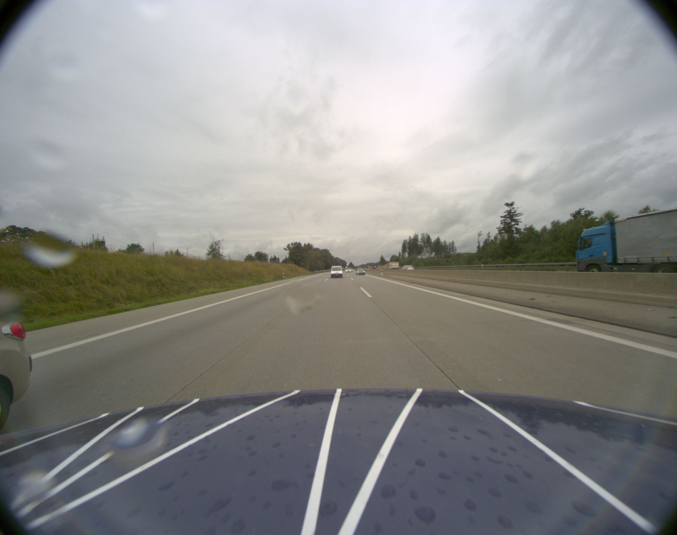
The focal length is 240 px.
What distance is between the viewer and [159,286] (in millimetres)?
17642

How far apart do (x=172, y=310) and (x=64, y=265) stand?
29.2ft

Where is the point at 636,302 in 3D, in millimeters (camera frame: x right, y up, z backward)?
(8604, -944, -6887)

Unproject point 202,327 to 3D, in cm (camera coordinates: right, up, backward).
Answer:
(-411, -172, -711)

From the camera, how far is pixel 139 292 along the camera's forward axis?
1512 centimetres

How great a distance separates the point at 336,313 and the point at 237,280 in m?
25.0

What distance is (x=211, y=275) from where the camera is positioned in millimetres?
26252

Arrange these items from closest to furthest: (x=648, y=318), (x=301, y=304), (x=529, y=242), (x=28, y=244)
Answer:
(x=648, y=318) → (x=301, y=304) → (x=28, y=244) → (x=529, y=242)

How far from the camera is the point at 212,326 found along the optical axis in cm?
721

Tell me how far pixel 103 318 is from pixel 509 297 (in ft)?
54.0

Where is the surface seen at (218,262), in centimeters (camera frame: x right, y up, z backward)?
(-1638, 101, -3202)

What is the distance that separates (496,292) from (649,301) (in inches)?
220

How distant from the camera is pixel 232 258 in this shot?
122ft

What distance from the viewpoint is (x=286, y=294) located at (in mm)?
15961

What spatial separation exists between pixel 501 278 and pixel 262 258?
47671mm

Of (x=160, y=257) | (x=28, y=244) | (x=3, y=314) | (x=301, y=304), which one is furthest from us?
(x=160, y=257)

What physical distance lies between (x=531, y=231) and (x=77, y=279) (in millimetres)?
87706

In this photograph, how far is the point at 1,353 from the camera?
231 centimetres

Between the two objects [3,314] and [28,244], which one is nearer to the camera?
[3,314]

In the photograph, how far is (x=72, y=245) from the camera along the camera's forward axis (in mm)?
15278

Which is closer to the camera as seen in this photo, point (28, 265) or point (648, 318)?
point (648, 318)

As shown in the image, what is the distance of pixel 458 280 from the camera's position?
17463mm
